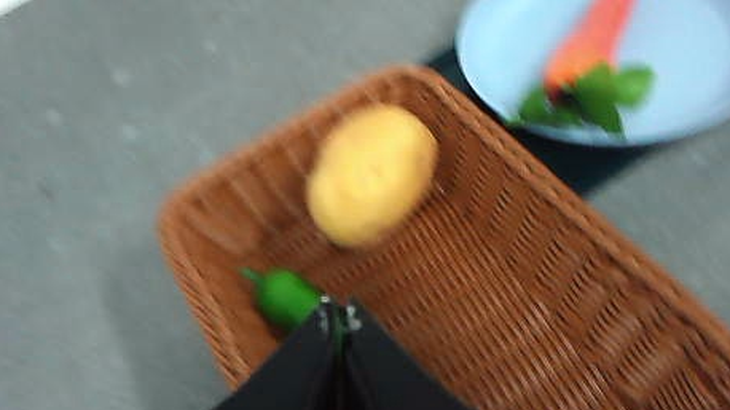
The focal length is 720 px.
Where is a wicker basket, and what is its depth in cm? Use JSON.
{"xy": [541, 316], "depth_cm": 38.9}
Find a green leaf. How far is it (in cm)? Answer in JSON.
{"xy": [633, 82], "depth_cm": 40.8}
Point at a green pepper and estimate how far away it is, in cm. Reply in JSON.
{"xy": [286, 297], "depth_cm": 39.3}
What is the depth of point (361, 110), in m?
0.45
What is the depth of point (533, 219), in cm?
38.4
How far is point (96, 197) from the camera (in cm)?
54.0
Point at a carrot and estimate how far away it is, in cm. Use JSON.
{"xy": [590, 45], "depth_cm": 47.7}
